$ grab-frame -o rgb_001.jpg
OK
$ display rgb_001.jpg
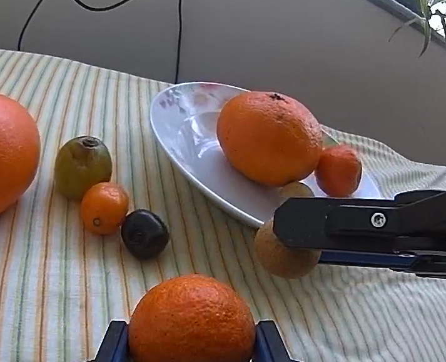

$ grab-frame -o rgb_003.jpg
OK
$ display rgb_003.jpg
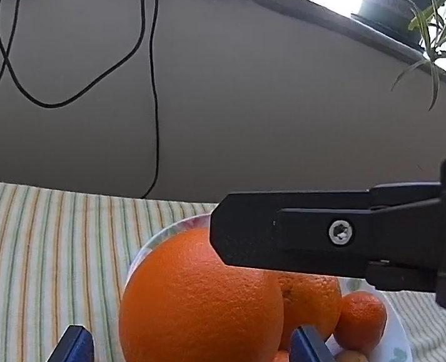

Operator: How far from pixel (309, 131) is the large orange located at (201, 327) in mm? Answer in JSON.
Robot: {"estimate_mm": 471}
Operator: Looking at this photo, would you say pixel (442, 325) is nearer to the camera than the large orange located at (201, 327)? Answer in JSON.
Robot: {"estimate": false}
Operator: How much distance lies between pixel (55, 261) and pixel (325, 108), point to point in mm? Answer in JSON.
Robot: {"estimate_mm": 434}
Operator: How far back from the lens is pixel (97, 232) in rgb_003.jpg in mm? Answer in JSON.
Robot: {"estimate_mm": 256}
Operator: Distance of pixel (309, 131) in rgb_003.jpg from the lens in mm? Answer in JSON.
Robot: {"estimate_mm": 552}
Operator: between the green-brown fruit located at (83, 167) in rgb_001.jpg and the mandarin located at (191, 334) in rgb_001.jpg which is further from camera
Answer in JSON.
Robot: {"estimate": "green-brown fruit"}
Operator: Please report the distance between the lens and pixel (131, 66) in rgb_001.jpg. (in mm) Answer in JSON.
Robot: {"estimate_mm": 538}
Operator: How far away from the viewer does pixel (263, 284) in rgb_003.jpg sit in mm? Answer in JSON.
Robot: {"estimate_mm": 133}
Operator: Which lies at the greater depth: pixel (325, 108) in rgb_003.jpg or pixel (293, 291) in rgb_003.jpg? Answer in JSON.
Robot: {"estimate": "pixel (325, 108) in rgb_003.jpg"}
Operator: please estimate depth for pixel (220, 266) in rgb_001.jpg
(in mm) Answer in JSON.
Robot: {"estimate_mm": 202}
